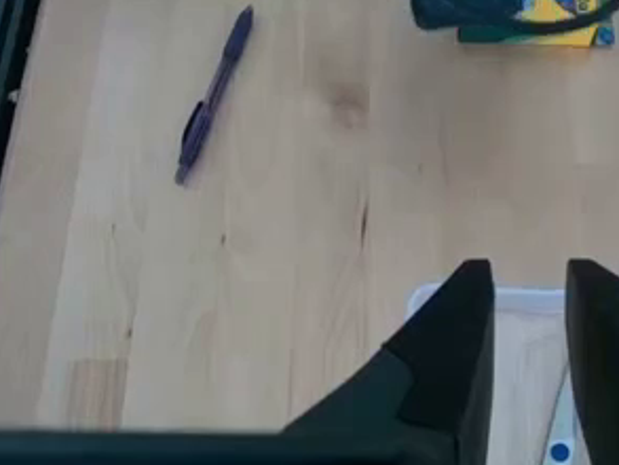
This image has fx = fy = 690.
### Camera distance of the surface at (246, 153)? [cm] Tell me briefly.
Depth: 47.5 cm.

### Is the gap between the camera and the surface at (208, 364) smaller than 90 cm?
Yes

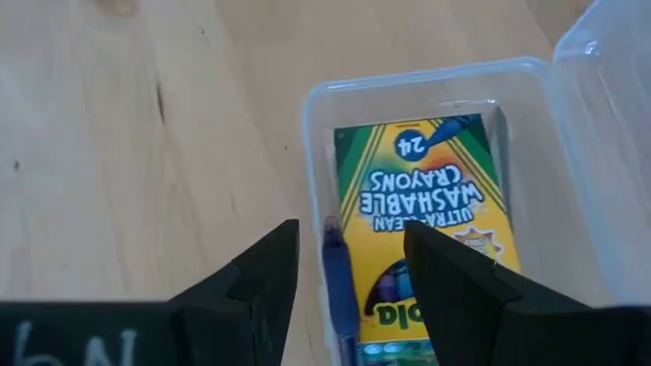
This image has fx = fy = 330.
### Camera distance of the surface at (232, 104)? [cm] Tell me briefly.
Depth: 19.8 cm.

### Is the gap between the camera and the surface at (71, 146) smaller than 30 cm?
Yes

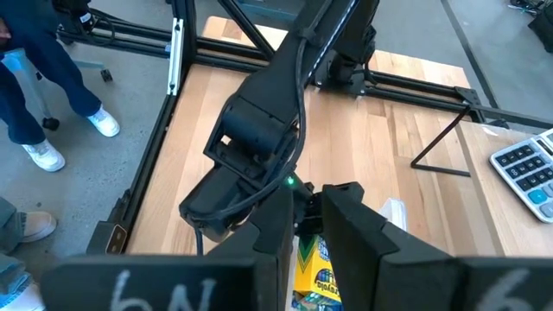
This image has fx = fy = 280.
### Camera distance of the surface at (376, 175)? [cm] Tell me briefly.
Depth: 58.2 cm.

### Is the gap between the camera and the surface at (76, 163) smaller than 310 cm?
Yes

